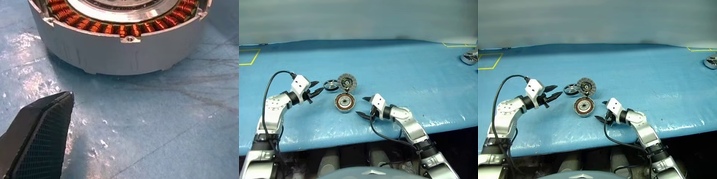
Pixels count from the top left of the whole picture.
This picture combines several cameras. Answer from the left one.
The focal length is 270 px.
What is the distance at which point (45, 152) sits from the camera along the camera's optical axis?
77 mm

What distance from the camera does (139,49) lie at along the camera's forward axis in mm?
109

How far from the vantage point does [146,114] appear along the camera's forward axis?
0.12 metres

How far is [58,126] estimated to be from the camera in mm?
88

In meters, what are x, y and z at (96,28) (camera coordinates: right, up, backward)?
(-0.010, 0.027, -0.118)

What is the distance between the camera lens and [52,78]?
133 mm

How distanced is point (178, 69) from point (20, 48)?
8.4 centimetres

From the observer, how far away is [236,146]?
4.42 inches

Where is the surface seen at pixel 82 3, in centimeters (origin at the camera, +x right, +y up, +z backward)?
(-1.8, 4.1, -12.7)

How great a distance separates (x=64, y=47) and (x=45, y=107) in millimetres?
43

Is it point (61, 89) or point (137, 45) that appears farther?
point (61, 89)

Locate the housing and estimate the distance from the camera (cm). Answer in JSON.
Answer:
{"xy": [121, 9], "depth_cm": 12.3}

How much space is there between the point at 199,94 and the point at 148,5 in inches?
1.92

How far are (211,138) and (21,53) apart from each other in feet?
0.34

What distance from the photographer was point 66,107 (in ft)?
0.31

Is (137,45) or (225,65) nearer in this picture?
(137,45)

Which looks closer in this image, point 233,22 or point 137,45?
point 137,45

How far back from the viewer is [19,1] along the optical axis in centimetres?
16.8
